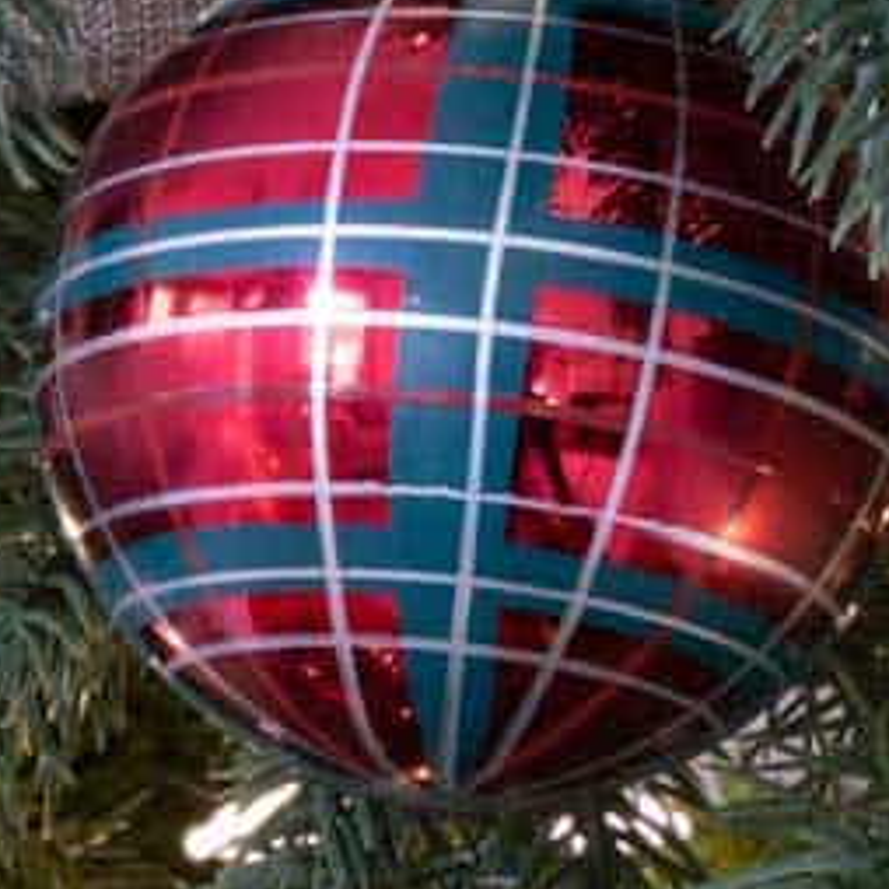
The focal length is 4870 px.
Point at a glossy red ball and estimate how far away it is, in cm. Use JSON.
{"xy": [474, 372], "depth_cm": 40.5}
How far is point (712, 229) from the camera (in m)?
0.411
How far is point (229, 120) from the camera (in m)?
0.416
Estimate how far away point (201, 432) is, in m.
0.415
